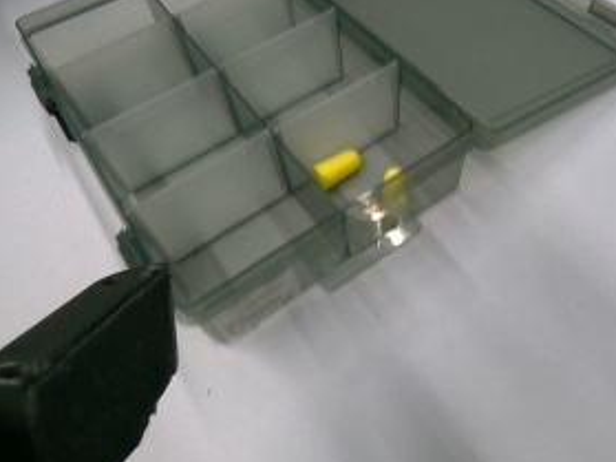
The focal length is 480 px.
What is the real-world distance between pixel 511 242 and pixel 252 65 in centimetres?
14.1

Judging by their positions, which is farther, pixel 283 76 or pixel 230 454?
pixel 283 76

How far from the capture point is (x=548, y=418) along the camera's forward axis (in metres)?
0.16

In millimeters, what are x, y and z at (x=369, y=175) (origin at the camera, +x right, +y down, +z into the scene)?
(30, -26, 226)

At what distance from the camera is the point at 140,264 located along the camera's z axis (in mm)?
185

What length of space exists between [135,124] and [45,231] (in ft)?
0.24

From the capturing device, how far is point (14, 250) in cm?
23.7

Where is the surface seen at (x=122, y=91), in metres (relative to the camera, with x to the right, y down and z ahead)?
(-0.093, -0.071, 0.256)

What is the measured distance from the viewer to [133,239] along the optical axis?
184 millimetres

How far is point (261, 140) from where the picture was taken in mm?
195

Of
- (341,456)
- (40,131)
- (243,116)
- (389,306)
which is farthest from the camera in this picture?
(40,131)

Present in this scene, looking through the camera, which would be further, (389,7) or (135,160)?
(389,7)

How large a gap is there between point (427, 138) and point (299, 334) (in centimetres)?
11.5

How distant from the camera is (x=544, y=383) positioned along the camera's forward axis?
0.17 m

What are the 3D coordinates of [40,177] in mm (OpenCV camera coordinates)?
(-135, -27, 259)

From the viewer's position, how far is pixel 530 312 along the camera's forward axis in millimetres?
182

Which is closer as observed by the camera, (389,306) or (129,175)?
(389,306)

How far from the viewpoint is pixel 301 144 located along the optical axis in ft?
0.68

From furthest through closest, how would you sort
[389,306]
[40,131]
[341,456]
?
[40,131], [389,306], [341,456]

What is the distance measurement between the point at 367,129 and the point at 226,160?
0.235 ft

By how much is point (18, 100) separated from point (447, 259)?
0.845ft

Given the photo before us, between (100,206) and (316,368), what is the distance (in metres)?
0.14

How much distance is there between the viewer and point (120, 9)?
0.897 ft
